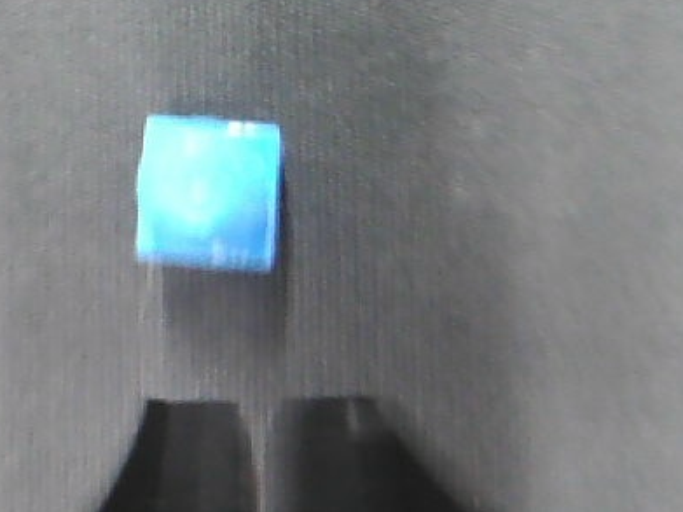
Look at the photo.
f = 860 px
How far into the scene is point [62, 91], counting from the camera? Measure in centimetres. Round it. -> about 22 centimetres
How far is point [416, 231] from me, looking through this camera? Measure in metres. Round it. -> about 0.24 metres
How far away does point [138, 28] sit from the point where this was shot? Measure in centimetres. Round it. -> about 22 centimetres
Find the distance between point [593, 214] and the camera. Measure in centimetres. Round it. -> about 24 centimetres
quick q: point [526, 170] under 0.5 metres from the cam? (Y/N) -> Y
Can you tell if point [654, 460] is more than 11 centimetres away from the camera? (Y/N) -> Y
